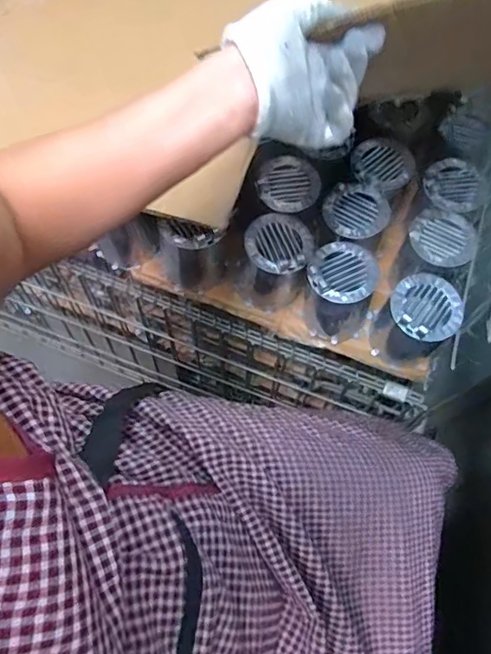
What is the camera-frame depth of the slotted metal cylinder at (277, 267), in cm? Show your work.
Edge pixels: (273, 212), (273, 310)
Actual size parallel to the image plane ≈ 13.4 cm
Size in pixels = 310 - 212 = 98 px
Focal length ≈ 490 px
Distance = focal length × actual size / size in pixels = 490 × 13.4 / 98 = 67.0 cm
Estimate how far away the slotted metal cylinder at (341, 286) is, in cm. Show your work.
Edge pixels: (336, 241), (336, 343)
Actual size parallel to the image plane ≈ 13.7 cm
Size in pixels = 343 - 241 = 102 px
Distance = focal length × actual size / size in pixels = 490 × 13.7 / 102 = 65.8 cm
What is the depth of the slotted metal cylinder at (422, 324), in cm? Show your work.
Edge pixels: (375, 319), (463, 318)
Actual size parallel to the image plane ≈ 11.6 cm
Size in pixels = √((463 - 375)² + (319 - 318)²) = 88 px
Distance = focal length × actual size / size in pixels = 490 × 11.6 / 88 = 64.6 cm
